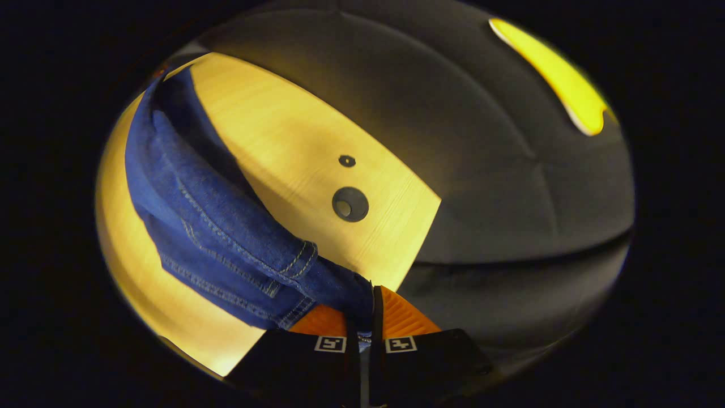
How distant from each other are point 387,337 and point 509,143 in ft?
0.621

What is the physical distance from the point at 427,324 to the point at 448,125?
19.0cm

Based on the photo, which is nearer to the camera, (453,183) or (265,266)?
(265,266)

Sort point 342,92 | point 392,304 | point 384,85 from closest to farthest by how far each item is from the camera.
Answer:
point 392,304 → point 384,85 → point 342,92

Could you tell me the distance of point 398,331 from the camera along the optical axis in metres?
0.074

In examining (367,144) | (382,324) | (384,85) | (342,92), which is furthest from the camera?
(367,144)

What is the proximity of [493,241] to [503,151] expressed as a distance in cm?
22.0

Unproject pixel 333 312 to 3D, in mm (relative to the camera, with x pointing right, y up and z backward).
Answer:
(-20, -77, -100)

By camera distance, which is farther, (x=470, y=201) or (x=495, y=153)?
(x=470, y=201)

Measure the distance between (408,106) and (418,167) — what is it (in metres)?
0.118

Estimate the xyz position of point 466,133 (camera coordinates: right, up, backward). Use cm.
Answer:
(10.1, 8.3, -14.3)

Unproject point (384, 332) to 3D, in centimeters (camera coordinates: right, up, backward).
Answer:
(1.1, -7.3, -7.4)

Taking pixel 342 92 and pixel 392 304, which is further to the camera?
pixel 342 92

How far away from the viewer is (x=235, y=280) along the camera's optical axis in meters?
0.104

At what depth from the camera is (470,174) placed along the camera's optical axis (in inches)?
7.50

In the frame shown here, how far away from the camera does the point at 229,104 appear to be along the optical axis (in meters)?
0.188

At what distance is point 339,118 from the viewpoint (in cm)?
25.7

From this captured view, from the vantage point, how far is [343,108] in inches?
9.29

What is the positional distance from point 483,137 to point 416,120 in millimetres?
79

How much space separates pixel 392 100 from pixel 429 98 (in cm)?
4.8

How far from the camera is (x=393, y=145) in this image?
0.251m

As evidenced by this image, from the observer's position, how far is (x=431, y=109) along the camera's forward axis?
145 mm

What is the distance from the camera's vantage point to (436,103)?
134mm
